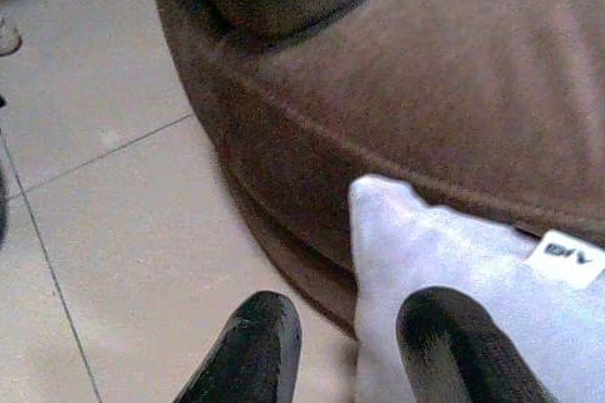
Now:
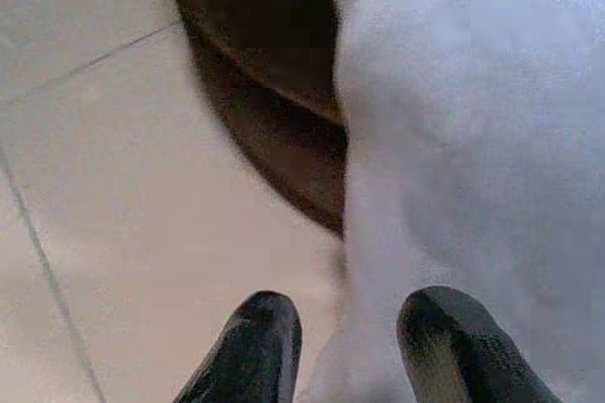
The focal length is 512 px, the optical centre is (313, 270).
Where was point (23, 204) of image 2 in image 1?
[58, 281]
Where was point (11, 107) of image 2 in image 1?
[48, 185]
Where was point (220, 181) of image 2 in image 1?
[239, 270]
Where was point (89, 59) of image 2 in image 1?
[121, 143]
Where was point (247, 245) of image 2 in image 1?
hidden
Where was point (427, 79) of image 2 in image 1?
hidden
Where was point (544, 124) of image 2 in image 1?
out of view
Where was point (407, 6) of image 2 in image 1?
hidden
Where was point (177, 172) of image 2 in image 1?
[200, 259]
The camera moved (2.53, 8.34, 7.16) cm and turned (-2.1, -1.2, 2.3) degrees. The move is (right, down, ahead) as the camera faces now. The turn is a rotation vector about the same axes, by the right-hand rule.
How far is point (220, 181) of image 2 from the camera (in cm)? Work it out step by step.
Match in image 1: (239, 270)
Lens distortion: small
With the camera's turn undone = (239, 270) rotated by (2.1, 1.2, -2.3) degrees = (250, 254)
Parallax in y = 254 - 181 = 73 px
Pixels from centre = 254 - 270 = -16 px
Depth = (focal length * move down - pixels from centre * move ahead) / parallax = (512 * 8.34 - (-16) * 7.16) / 73 = (4270.08 - (-114.56)) / 73 = 4384.64 / 73 = 60.1 cm
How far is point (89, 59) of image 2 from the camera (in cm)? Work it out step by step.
Match in image 1: (121, 143)
Lens distortion: small
With the camera's turn undone = (121, 143) rotated by (2.1, 1.2, -2.3) degrees = (126, 132)
Parallax in y = 132 - 59 = 73 px
Pixels from centre = 132 - 270 = -138 px
Depth = (focal length * move down - pixels from centre * move ahead) / parallax = (512 * 8.34 - (-138) * 7.16) / 73 = (4270.08 - (-988.08)) / 73 = 5258.16 / 73 = 72.0 cm
